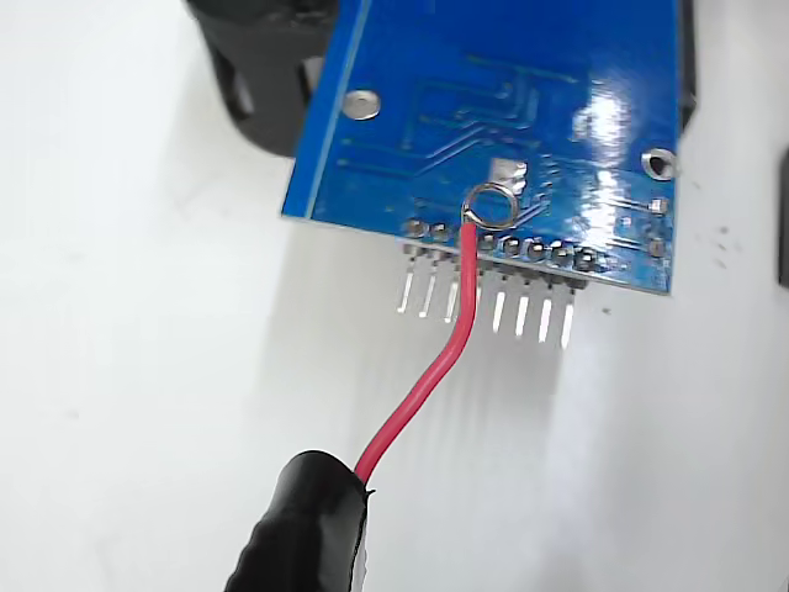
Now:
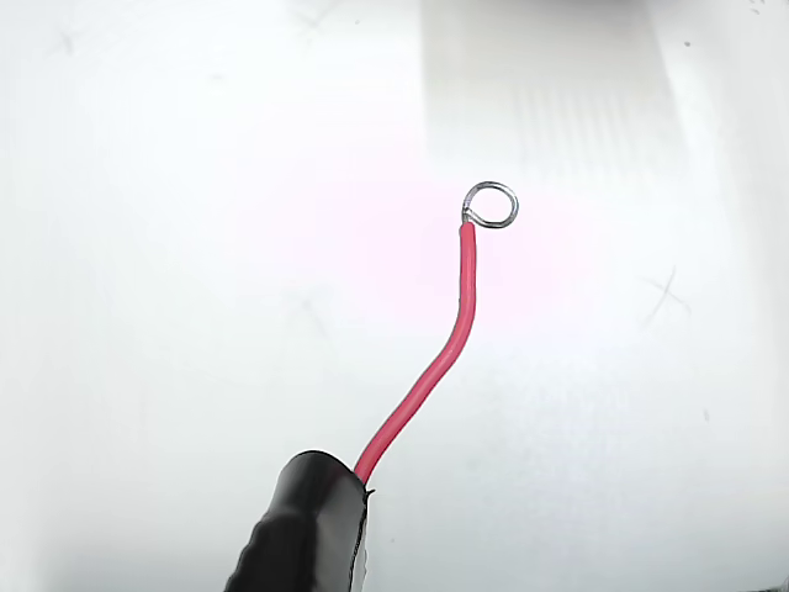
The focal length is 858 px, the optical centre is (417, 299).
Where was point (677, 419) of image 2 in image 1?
out of view
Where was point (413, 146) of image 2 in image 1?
[235, 401]
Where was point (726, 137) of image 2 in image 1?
[601, 451]
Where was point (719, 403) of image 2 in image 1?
out of view
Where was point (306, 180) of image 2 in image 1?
[126, 415]
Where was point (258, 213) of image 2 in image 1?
[78, 440]
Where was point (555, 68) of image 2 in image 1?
[421, 324]
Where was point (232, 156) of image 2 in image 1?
[67, 364]
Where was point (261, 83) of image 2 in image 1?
[110, 278]
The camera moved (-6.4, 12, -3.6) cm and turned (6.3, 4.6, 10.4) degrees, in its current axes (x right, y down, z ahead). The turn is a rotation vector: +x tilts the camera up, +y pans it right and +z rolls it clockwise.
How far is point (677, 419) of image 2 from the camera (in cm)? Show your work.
Same point in image 1: out of view, so can't triangulate
Depth by eye ≈ 23.5 cm
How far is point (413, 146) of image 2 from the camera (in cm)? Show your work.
Same point in image 1: (235, 401)
Lens distortion: small
With the camera's turn undone = (235, 401) rotated by (-6.3, -4.6, -10.4) degrees = (188, 540)
Disparity in y = 540 - 146 = 394 px
Pixels from centre = 540 - 299 = 241 px
Depth = (focal length · move down - pixels from centre · move ahead) / disparity = (858 · 12 - 241 · (-3.6)) / 394 = (10296 - (-867.6)) / 394 = 11163.6 / 394 = 28.3 cm
